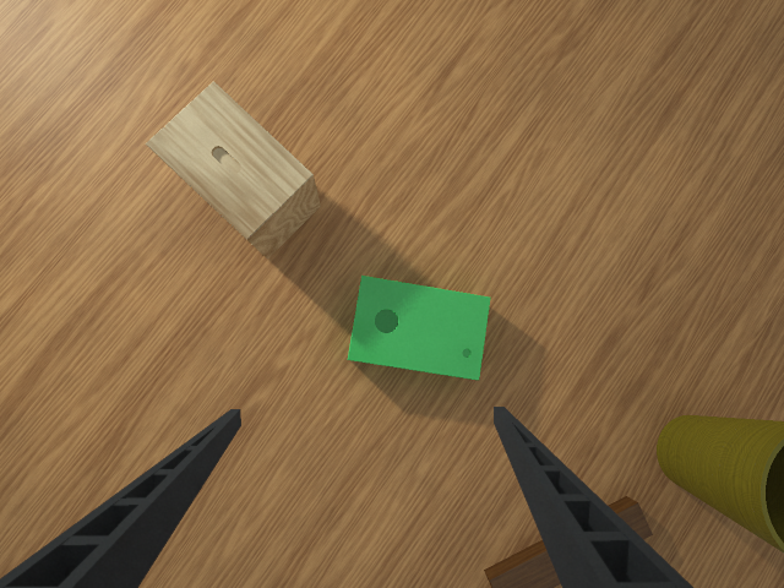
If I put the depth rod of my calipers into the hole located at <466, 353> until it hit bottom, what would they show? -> 0.3 cm.
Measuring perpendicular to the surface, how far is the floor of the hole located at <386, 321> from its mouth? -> 0.5 cm.
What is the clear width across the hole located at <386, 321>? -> 1.7 cm.
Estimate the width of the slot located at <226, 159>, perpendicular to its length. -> 0.8 cm.
